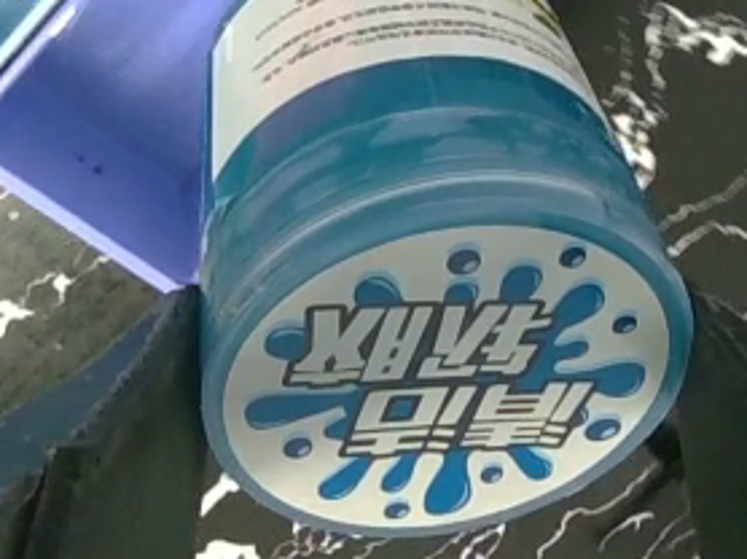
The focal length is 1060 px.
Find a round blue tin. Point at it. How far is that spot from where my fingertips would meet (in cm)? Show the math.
Where the fingertips would meet: pixel (452, 304), depth ≈ 14.9 cm
Round blue tin: pixel (450, 318), depth ≈ 12.3 cm
Forward = object depth - fingertip depth = 12.3 - 14.9 = -2.6 cm
Right of the fingertips ≈ 0.0 cm
Down from the fingertips ≈ -0.2 cm
Total distance = √(forward² + right² + down²) = √((-2.6)² + 0.0² + (-0.2)²) = 2.6 cm
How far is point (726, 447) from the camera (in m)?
0.12
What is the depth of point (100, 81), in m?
0.33
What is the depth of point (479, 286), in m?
0.12
